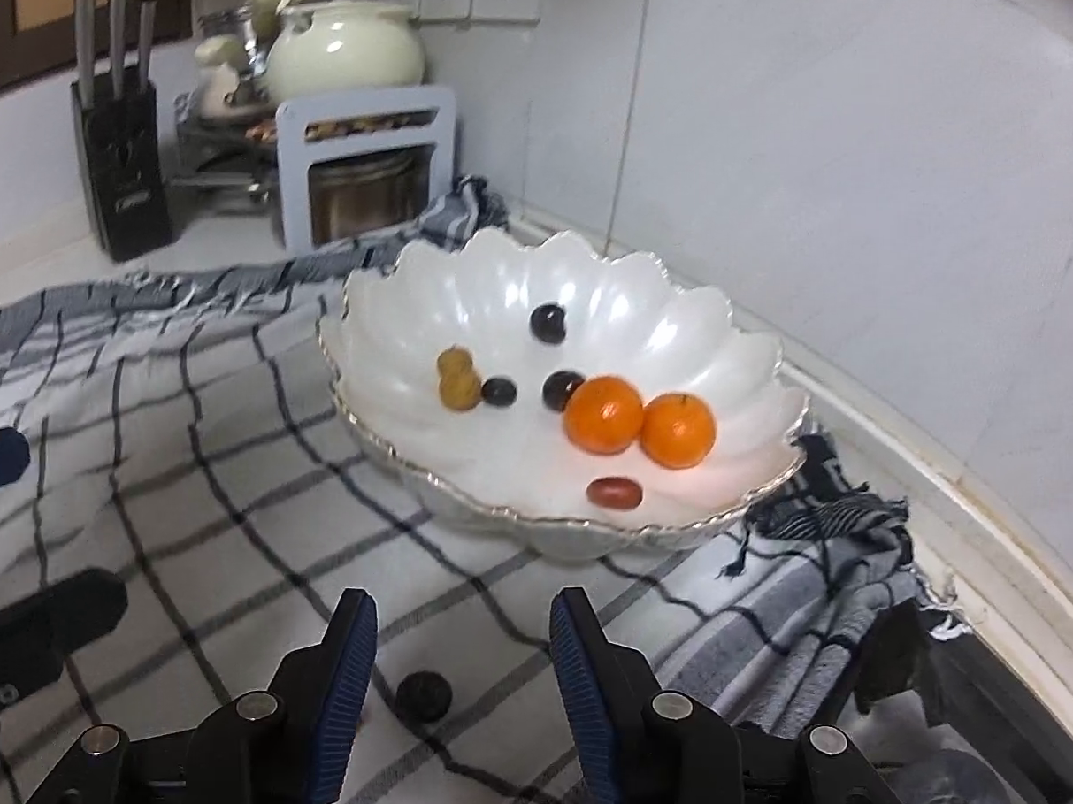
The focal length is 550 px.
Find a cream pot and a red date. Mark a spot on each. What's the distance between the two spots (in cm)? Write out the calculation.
Cream pot: at (349, 56), depth ≈ 38.5 cm
Red date: at (615, 493), depth ≈ 27.6 cm
Offset across the image ≈ 41.9 cm
Depth offset = 38.5 − 27.6 = 10.9 cm
Straight-line distance = √(offset across the image² + depth offset²) = √(41.9² + 10.9²) = 43.3 cm
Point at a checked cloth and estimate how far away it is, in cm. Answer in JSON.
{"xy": [208, 485], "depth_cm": 28.6}
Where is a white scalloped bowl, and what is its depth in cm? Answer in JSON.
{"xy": [747, 361], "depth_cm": 32.2}
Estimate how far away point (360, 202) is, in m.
0.480
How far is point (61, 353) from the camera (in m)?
0.378
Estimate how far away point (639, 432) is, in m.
0.298
